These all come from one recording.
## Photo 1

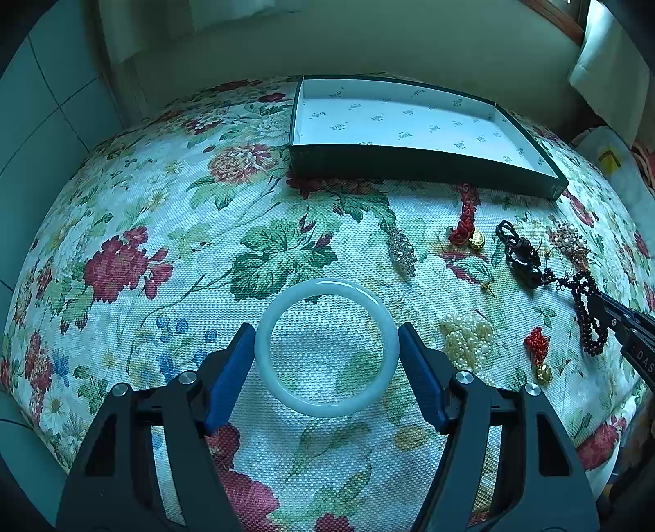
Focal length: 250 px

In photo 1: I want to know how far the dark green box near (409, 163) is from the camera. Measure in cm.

Its depth is about 19.4 cm.

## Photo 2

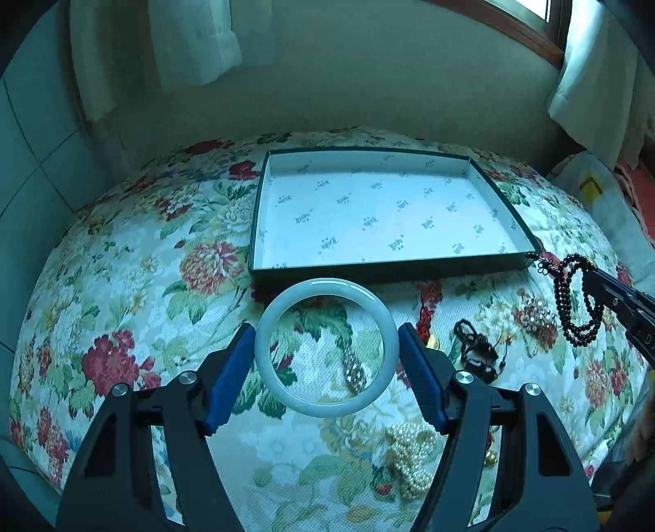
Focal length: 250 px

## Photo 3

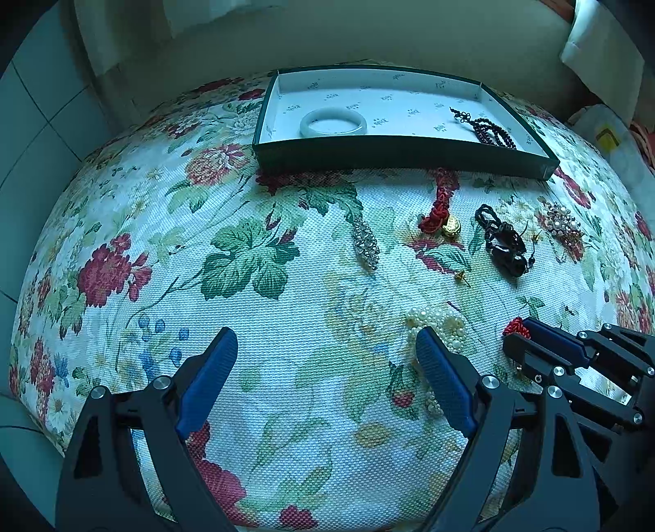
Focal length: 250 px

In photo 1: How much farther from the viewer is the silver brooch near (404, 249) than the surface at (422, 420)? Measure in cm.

4.7 cm, approximately.

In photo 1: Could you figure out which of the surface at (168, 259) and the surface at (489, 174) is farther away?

I'd go with the surface at (489, 174).

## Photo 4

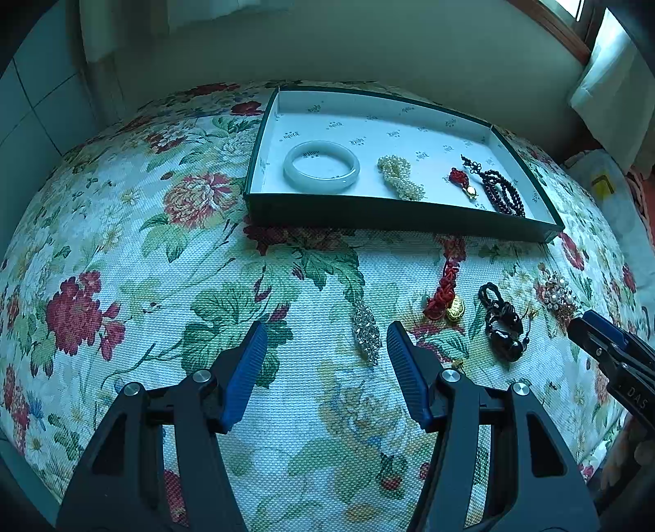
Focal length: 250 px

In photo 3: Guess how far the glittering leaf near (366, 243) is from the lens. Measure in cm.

16.4 cm, roughly.

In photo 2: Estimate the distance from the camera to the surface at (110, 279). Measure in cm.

It's roughly 22.5 cm from the lens.

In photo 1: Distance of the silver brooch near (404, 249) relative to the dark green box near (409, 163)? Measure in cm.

It's about 8.4 cm.

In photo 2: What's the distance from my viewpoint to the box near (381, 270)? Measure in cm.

It's about 21.5 cm away.

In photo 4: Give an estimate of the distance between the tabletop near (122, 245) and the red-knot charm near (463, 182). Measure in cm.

About 33.6 cm apart.

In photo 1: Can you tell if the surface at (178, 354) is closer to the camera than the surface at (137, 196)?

yes

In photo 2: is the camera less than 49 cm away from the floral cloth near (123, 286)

yes

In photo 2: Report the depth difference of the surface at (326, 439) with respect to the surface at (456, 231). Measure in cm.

Roughly -13.1 cm.

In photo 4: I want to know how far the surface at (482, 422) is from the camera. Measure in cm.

I'd estimate 6.2 cm.

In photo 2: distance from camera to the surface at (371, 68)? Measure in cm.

The camera is 41.9 cm from the surface at (371, 68).

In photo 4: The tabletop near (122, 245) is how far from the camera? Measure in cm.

It's 16.2 cm away.

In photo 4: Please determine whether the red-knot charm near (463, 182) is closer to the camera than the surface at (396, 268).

no

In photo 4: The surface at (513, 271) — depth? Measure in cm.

19.1 cm.

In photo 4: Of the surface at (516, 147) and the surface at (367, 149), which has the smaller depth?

Closer: the surface at (367, 149)

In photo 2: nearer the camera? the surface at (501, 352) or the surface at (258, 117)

The surface at (501, 352) is in front.

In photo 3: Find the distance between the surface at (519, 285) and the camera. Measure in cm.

It's roughly 15.0 cm from the lens.

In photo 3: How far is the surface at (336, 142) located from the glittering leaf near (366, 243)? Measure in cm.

Just about 8.4 cm.

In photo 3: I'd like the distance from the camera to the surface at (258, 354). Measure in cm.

The camera is 13.7 cm from the surface at (258, 354).

